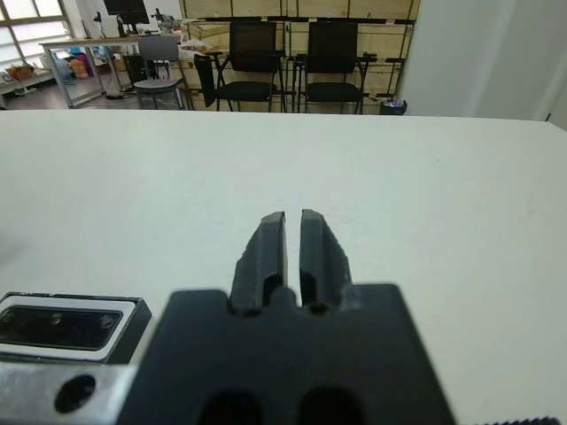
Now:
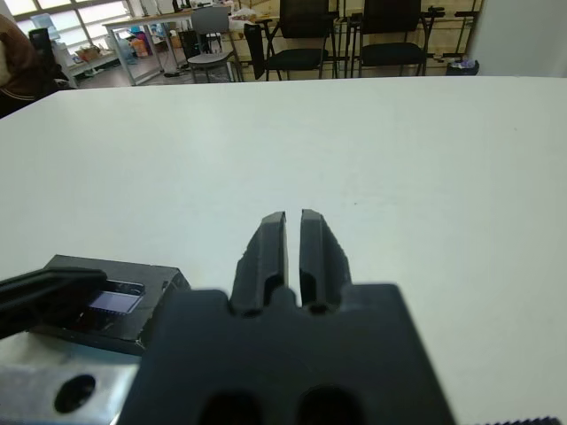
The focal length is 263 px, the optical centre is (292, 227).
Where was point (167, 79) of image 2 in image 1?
[110, 101]
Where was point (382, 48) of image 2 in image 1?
[325, 86]
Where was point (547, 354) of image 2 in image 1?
[482, 343]
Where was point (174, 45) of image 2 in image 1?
[117, 68]
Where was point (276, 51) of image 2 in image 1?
[227, 82]
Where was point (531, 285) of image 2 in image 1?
[463, 287]
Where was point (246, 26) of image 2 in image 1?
[196, 56]
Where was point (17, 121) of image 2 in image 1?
out of view
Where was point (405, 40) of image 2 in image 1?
[344, 80]
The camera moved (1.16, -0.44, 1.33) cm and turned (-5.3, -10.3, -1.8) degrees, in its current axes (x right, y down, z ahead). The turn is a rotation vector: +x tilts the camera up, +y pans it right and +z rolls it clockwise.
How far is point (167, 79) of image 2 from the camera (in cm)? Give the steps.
In image 1: (110, 101)
Lens distortion: small
Corrected for the turn = (110, 101) rotated by (5.3, 10.3, 1.8) degrees = (170, 79)
Shift in x = 170 − 167 = 3 px, too small to triangulate
Depth by eye ≈ 348.7 cm
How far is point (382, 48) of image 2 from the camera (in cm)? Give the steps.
In image 1: (325, 86)
Lens distortion: small
Corrected for the turn = (325, 86) rotated by (5.3, 10.3, 1.8) degrees = (384, 48)
Shift in x = 384 − 382 = 2 px, too small to triangulate
Depth by eye ≈ 205.7 cm
